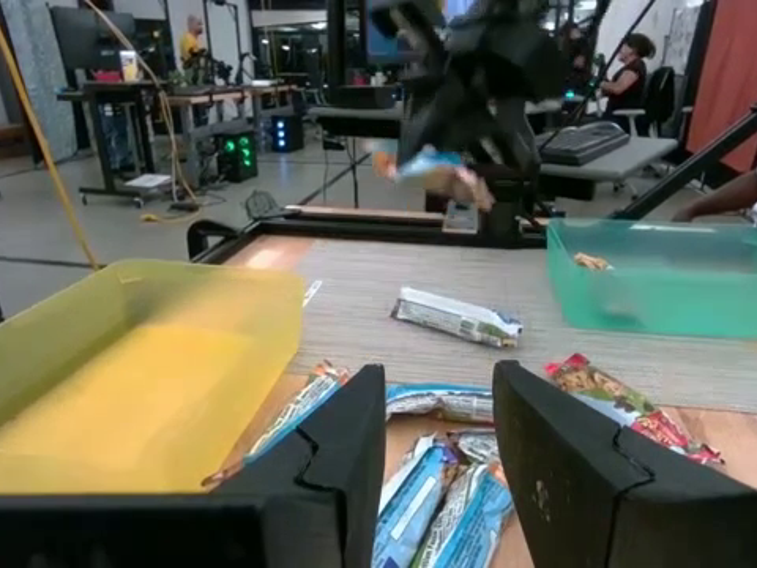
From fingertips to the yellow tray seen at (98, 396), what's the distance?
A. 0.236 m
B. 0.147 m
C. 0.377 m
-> C
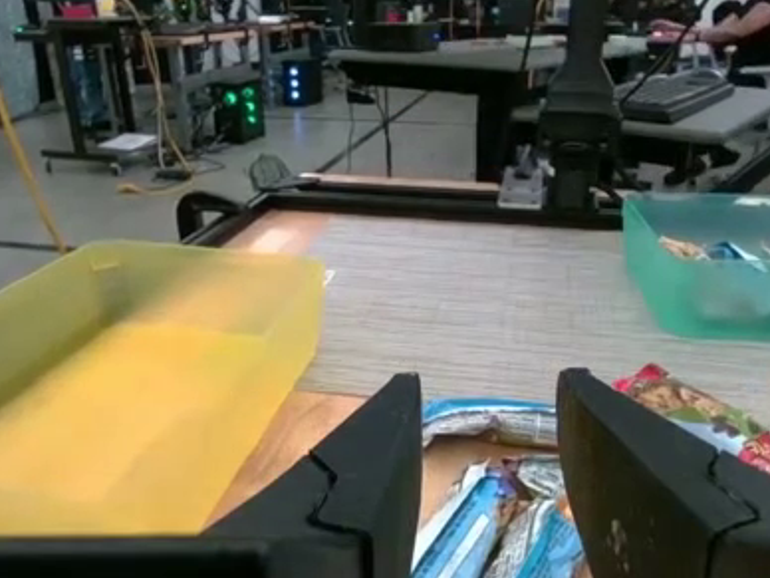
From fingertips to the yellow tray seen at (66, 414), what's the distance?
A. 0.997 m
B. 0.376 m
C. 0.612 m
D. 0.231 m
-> B
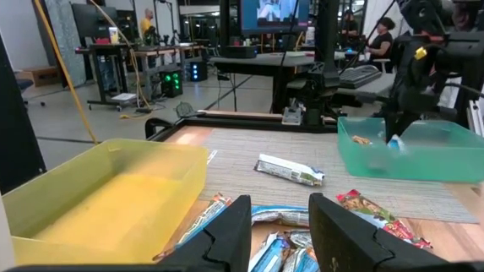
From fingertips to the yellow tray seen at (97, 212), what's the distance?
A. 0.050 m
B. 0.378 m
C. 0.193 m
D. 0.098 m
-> B
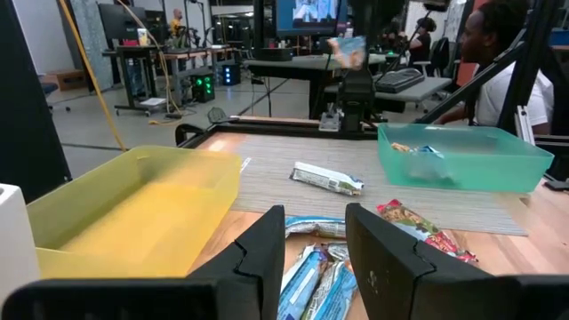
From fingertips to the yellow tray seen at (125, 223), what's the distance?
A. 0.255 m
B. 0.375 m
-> B
